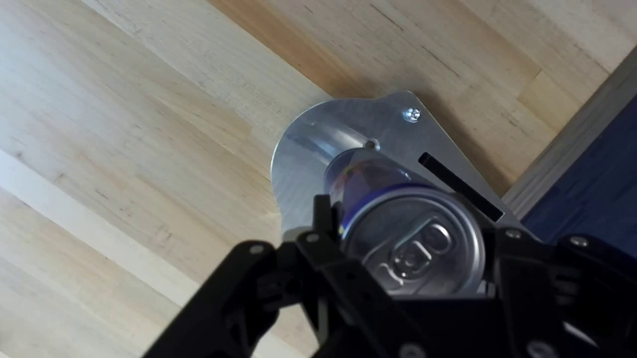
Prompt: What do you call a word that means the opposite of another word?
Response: A word that means the opposite of another is called an antonym.

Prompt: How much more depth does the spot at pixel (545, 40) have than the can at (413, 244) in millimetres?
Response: The spot at pixel (545, 40) sits deeper in the scene than the can at (413, 244), by 207 millimeters.

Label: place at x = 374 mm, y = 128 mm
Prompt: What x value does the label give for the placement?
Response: The label gives an x value of 374 mm.

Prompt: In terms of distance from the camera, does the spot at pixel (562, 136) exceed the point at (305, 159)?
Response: yes

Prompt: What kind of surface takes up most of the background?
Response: A light wooden surface.

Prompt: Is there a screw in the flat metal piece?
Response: Yes, there is a screw near one of its edges.

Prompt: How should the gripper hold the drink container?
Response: Grip it around its sides firmly enough to stop it slipping, but gently enough not to dent it.

